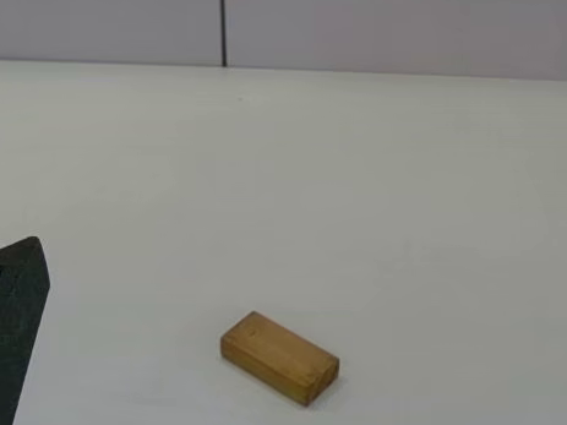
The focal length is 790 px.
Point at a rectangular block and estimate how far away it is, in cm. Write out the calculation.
Location: (266, 350)
Edges: (229, 330), (327, 385)
Size in the image = √((327 − 229)² + (385 − 330)²) = 112 px
Physical size ≈ 6.4 cm
Depth = focal length × physical size / size in the image = 790 × 6.4 / 112 = 45.1 cm
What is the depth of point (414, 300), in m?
0.483
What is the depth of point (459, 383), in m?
0.430
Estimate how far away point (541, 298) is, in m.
0.487
